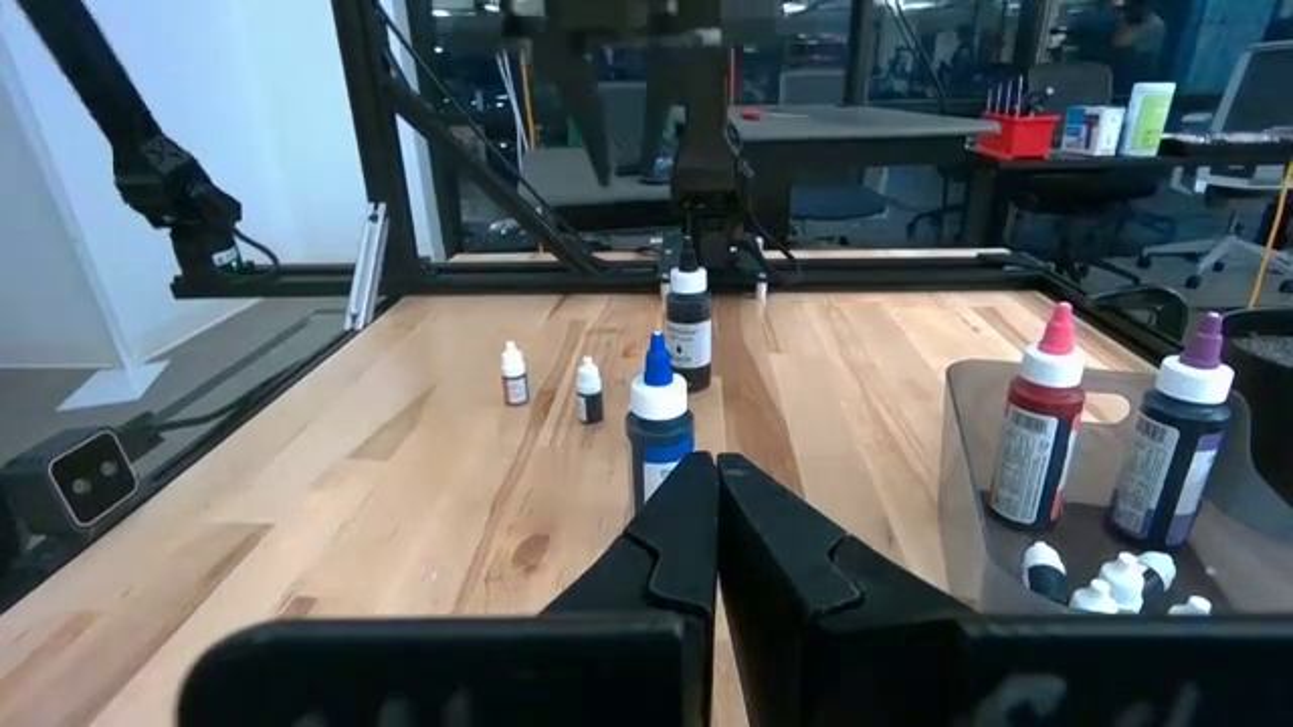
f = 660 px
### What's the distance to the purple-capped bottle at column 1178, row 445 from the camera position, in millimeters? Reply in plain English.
Relative to the camera, the purple-capped bottle at column 1178, row 445 sits at a depth of 309 mm.

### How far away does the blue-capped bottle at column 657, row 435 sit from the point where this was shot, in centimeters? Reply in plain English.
The blue-capped bottle at column 657, row 435 sits 31.5 cm from the camera.

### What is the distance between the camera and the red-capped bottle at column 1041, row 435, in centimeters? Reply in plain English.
Relative to the camera, the red-capped bottle at column 1041, row 435 sits at a depth of 33.2 cm.

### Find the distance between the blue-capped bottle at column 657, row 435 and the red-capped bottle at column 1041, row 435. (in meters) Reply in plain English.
From the blue-capped bottle at column 657, row 435 to the red-capped bottle at column 1041, row 435 it is 0.196 m.

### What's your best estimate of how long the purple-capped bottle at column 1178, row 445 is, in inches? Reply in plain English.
A ruler laid along the purple-capped bottle at column 1178, row 445 would read about 4.7 in.

